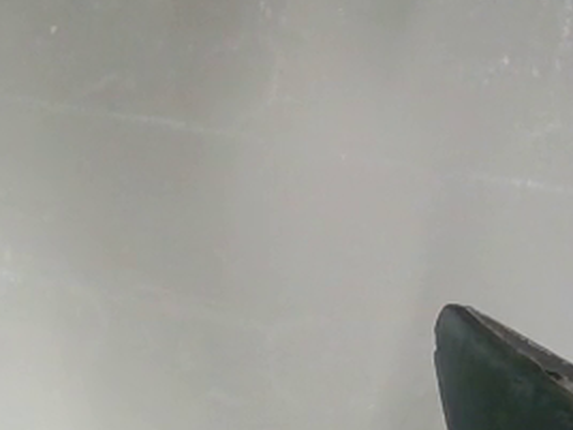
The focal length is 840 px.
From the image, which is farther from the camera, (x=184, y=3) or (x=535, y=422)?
(x=184, y=3)

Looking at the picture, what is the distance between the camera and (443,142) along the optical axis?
0.251 meters

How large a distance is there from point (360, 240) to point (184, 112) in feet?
0.232

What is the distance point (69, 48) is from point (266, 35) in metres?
0.059

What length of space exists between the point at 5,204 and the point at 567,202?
0.182 metres

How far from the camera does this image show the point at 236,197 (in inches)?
10.63

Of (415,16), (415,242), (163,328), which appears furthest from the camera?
(163,328)

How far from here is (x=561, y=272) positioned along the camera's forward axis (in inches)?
10.81

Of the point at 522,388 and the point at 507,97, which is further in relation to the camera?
the point at 507,97

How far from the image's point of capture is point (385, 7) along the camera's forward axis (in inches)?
9.01

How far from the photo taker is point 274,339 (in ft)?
0.999

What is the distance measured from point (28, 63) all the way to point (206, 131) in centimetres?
5.8

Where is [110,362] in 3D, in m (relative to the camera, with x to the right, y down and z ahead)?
(-0.069, 0.057, 0.322)

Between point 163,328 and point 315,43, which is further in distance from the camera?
point 163,328

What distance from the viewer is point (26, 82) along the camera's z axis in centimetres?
25.3

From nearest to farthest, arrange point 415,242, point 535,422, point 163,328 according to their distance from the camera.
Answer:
1. point 535,422
2. point 415,242
3. point 163,328

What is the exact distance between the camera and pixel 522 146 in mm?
249

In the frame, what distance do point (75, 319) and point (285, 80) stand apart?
0.130 metres

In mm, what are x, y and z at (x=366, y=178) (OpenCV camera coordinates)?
(24, -11, 261)

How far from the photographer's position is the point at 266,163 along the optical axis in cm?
26.1

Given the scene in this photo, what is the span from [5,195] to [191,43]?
3.52 inches

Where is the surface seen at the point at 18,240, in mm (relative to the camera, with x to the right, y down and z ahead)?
(-95, 9, 291)

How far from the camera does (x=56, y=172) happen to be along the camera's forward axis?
27.1 centimetres
